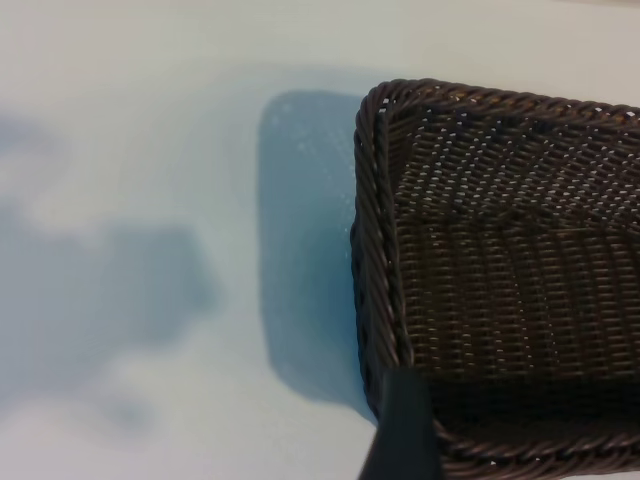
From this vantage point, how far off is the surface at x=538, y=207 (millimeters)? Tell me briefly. The distance from the camera to the surface at x=538, y=207 is 258mm.
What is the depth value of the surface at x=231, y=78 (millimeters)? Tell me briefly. Along the camera's viewing axis, the surface at x=231, y=78 is 266mm out.
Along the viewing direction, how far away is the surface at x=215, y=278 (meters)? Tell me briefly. In this image, the depth of the surface at x=215, y=278 is roughly 0.228m.
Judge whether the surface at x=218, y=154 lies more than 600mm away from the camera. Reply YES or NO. NO.
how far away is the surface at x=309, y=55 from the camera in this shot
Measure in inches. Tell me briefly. The surface at x=309, y=55 sits 11.1in from the camera.
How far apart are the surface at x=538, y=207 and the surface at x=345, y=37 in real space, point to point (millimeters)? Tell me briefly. The surface at x=345, y=37 lies at a distance from the surface at x=538, y=207 of about 139mm.
